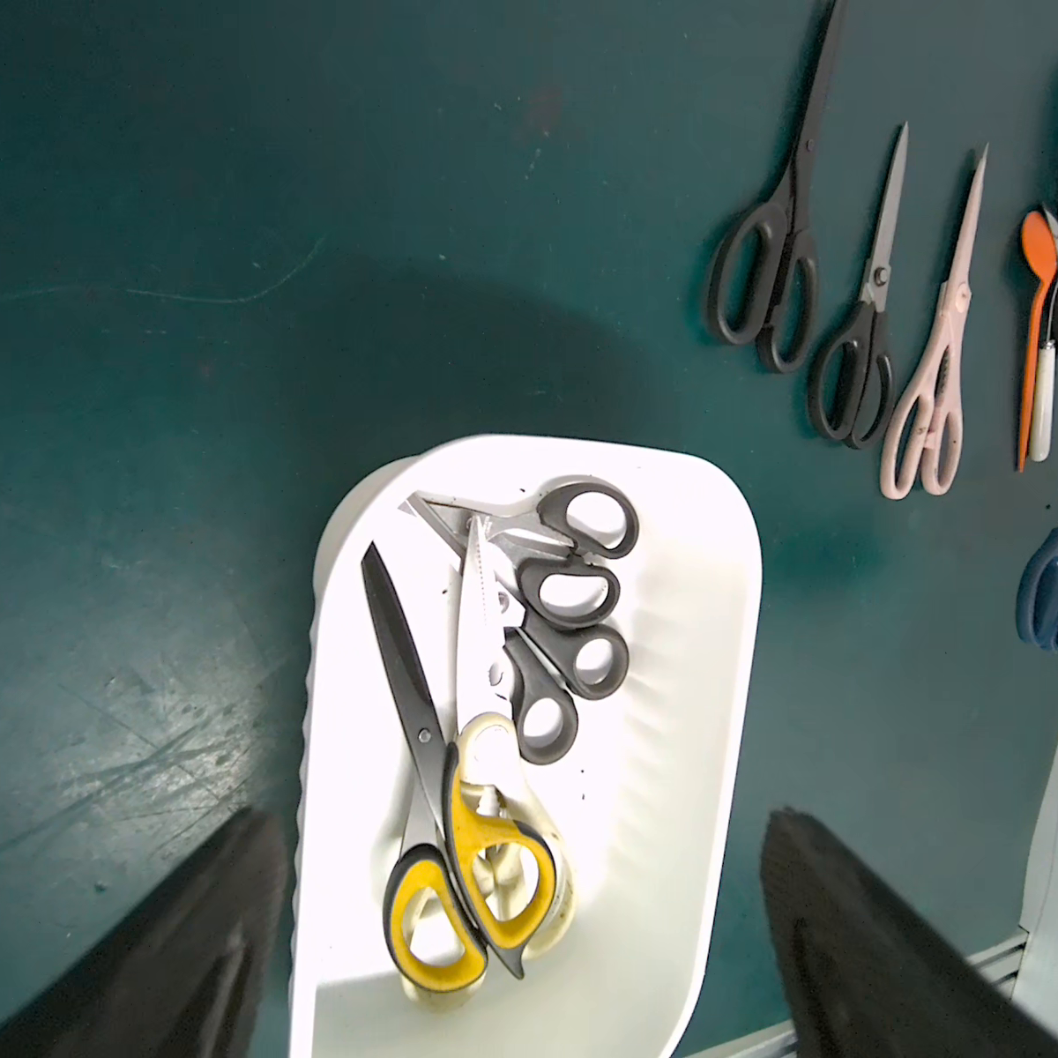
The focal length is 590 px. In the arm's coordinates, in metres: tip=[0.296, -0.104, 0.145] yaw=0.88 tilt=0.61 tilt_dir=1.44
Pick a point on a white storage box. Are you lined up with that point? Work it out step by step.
White storage box: pixel (678, 732)
Where the gripper would land if lowered straight down: (332, 610)
Error right in the image ≈ 0.127 m
Error up in the image ≈ -0.059 m
Image right, in the arm's axes = (cos(yaw), sin(yaw)) = (cos(0.88), sin(0.88)) = (0.637, 0.771)
Image up, in the arm's axes = (-sin(yaw), cos(yaw)) = (-0.771, 0.637)
Move = error right × image right + error up × image up = 0.127 × (0.637, 0.771) + (-0.059) × (-0.771, 0.637) = (0.126, 0.060) m
Goal = tip + move = (0.296, -0.104) + (0.126, 0.060) = (0.422, -0.044) m
Distance to move = √(0.126² + 0.060²) = 0.140 m
Lined up (within 0.02 m)? 0.140 ≥ 0.02, so no
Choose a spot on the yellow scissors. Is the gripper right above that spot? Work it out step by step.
Yellow scissors: pixel (474, 860)
Where the gripper would land if lowered straight down: (332, 610)
Error right in the image ≈ 0.046 m
Error up in the image ≈ -0.102 m
Image right, in the arm's axes = (cos(yaw), sin(yaw)) = (cos(0.88), sin(0.88)) = (0.637, 0.771)
Image up, in the arm's axes = (-sin(yaw), cos(yaw)) = (-0.771, 0.637)
Move = error right × image right + error up × image up = 0.046 × (0.637, 0.771) + (-0.102) × (-0.771, 0.637) = (0.108, -0.030) m
Goal = tip + move = (0.296, -0.104) + (0.108, -0.030) = (0.404, -0.134) m
Distance to move = √(0.108² + (-0.030)²) = 0.112 m
Lined up (within 0.02 m)? 0.112 ≥ 0.02, so no
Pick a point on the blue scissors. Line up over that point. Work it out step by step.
Blue scissors: pixel (1050, 585)
Where the gripper would land if lowered straight down: (332, 610)
Error right in the image ≈ 0.422 m
Error up in the image ≈ -0.036 m, after correcting for the viewing angle (in raw pixels, the point is above the landing spot)
Image right, in the arm's axes = (cos(yaw), sin(yaw)) = (cos(0.88), sin(0.88)) = (0.637, 0.771)
Image up, in the arm's axes = (-sin(yaw), cos(yaw)) = (-0.771, 0.637)
Move = error right × image right + error up × image up = 0.422 × (0.637, 0.771) + (-0.036) × (-0.771, 0.637) = (0.297, 0.302) m
Goal = tip + move = (0.296, -0.104) + (0.297, 0.302) = (0.593, 0.198) m
Distance to move = √(0.297² + 0.302²) = 0.424 m
Lined up already (within 0.02 m)? 0.424 ≥ 0.02, so no
